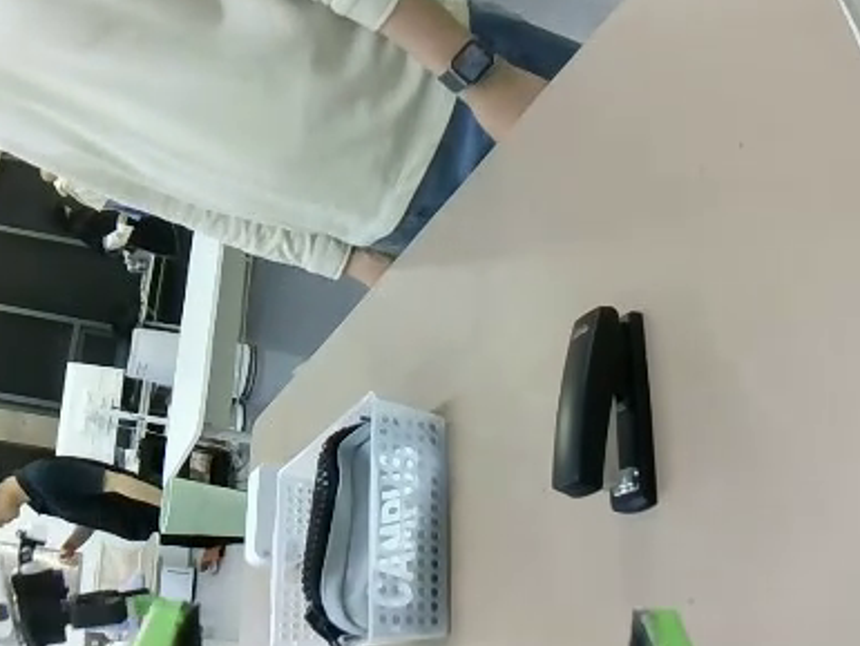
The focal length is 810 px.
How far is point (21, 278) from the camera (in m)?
6.486
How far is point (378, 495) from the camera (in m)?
0.651
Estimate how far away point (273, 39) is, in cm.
74.1
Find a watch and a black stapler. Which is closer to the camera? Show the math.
Watch: at (481, 65), depth ~ 70.1 cm
Black stapler: at (604, 372), depth ~ 44.9 cm
Comparison: 44.9 < 70.1
Closer: black stapler
